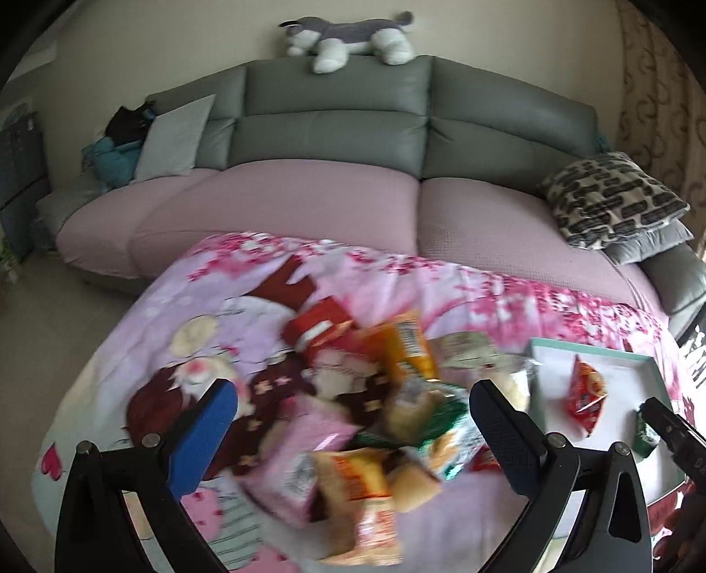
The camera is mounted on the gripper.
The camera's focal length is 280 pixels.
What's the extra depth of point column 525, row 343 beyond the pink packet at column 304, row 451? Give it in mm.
123
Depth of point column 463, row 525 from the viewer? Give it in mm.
149
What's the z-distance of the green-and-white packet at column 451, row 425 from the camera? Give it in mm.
175
